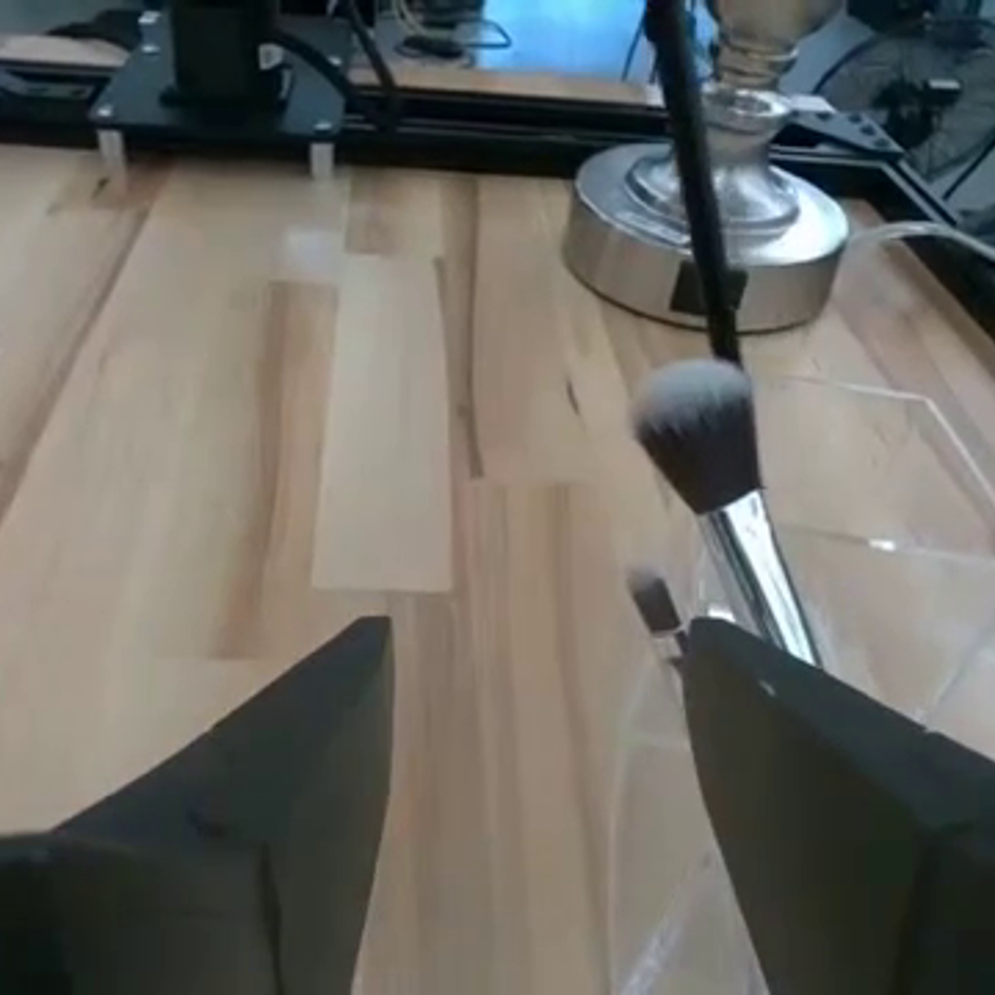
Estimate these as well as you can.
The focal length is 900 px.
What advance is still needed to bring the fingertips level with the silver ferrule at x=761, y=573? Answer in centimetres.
5.7
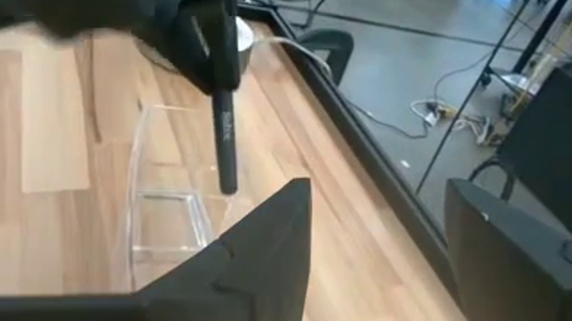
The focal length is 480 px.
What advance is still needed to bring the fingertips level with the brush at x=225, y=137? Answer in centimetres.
16.0
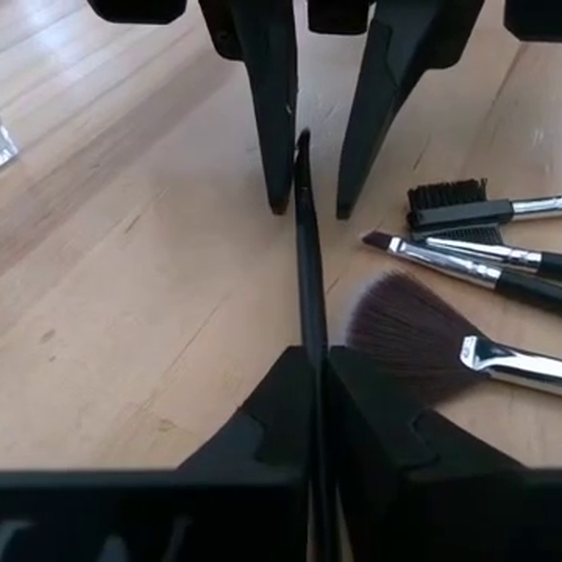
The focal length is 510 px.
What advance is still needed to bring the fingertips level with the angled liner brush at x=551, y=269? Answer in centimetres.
3.1
